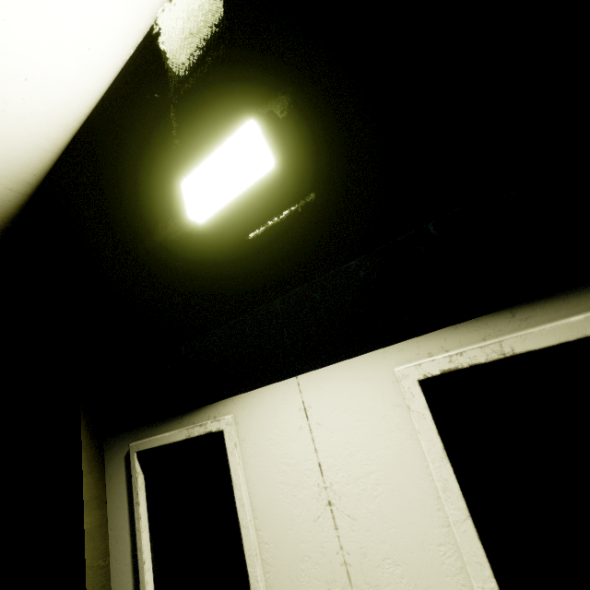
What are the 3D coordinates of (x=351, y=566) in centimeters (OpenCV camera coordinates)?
(18, 86, 93)

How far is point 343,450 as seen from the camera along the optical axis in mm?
992

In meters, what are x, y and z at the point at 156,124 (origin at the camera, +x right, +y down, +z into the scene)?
(-0.69, -0.84, 1.46)

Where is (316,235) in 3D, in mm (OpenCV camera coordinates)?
(75, -206, 1023)

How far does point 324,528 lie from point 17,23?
78.9 inches

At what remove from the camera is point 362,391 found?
0.98 m

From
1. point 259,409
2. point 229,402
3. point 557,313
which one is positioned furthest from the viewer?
point 229,402

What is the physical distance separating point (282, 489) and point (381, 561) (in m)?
0.38

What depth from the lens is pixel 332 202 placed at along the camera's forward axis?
39.6 inches

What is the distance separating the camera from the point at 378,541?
90 cm

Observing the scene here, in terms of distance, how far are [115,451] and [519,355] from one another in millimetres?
2052

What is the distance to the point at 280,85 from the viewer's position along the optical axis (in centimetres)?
121

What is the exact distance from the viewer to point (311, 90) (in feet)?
3.68

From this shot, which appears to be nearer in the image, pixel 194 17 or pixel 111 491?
pixel 194 17

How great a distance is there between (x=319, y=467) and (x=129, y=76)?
1.72m

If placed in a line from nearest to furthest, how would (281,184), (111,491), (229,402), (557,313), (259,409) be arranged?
1. (557,313)
2. (281,184)
3. (259,409)
4. (229,402)
5. (111,491)

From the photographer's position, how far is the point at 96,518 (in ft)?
5.43

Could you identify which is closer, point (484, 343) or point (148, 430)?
point (484, 343)

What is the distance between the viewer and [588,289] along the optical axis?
28.1 inches

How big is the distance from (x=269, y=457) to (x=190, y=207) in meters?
1.01

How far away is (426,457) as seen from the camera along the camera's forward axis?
2.81 ft

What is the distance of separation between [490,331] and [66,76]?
179 cm

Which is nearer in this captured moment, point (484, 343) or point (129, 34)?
point (484, 343)
